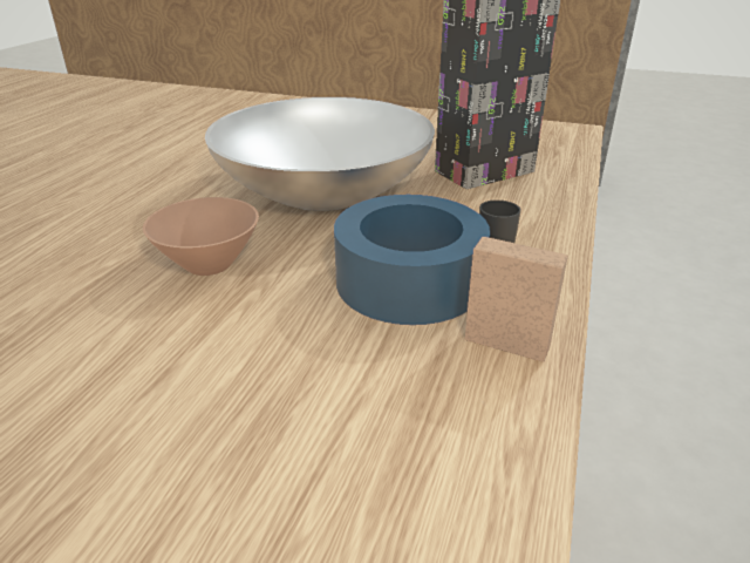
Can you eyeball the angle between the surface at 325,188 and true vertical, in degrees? Roughly 32 degrees.
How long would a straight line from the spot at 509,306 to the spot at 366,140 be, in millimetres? Roughly 337 millimetres.
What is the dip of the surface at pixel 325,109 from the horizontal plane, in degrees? Roughly 68 degrees.
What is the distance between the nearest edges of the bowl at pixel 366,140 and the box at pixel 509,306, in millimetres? Roughly 148 millimetres.
